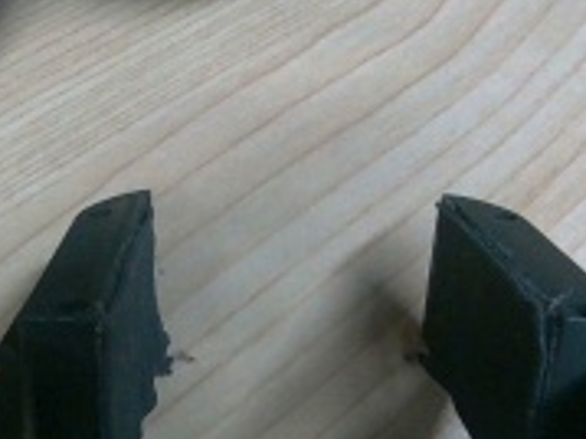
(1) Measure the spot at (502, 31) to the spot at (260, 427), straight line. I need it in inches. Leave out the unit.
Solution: 3.6
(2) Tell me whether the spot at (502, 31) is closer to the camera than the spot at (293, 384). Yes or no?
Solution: no
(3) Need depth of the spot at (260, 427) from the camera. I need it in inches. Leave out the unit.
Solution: 4.0
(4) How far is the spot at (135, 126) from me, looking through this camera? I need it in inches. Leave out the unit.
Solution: 4.9
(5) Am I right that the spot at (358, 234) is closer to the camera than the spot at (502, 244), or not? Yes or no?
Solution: no
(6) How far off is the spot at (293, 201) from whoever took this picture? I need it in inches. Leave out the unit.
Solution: 4.8
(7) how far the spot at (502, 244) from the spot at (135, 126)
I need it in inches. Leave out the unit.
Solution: 2.9
